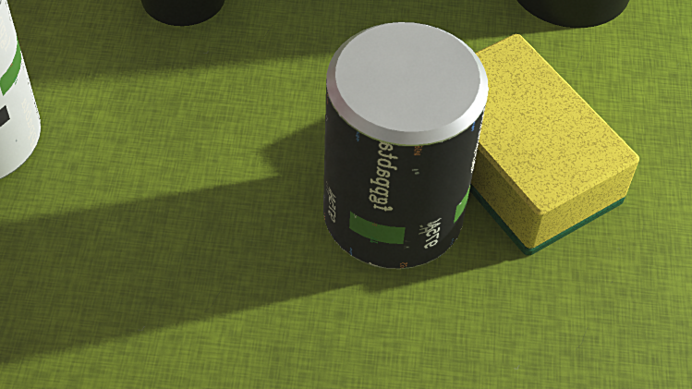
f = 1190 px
**Tell me the distance between the camera and the can near <400, 142>.**
I'd say 20.4 inches.

**distance from camera to the sponge near <543, 151>?**
Close to 23.7 inches.

**What is the Euclidean distance between the can near <400, 142> and the sponge near <543, 151>?**
About 4.5 inches, straight-line.

**Find which of pixel <17, 164> and pixel <436, 174> lies farther from the camera.**
Probably pixel <17, 164>.

**closest to cam between pixel <49, 106> and pixel <363, 41>?**
Pretty sure it's pixel <363, 41>.

**Who's farther from the camera here, pixel <306, 117> or pixel <349, 142>?**
Pixel <306, 117> is more distant.

**Tell me if pixel <399, 168> is nearer to the camera than 40 inches. Write 1 for yes and 0 for no.**
1

**Estimate the distance that separates pixel <349, 142> and pixel <49, 106>.**
It's about 8.3 inches.

